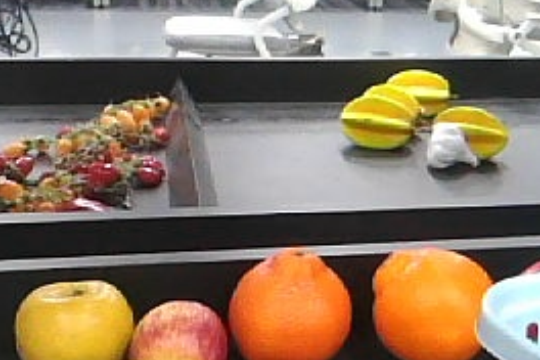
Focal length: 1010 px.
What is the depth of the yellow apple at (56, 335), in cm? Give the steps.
Physical size ~ 7.8 cm
Edges: (15, 335), (129, 335)
Size in pixels = 129 - 15 = 114 px
Depth = focal length * physical size / size in pixels = 1010 * 7.8 / 114 = 69.1 cm
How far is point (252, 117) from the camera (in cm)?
149.7
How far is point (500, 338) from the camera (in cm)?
50.1
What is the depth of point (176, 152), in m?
1.26
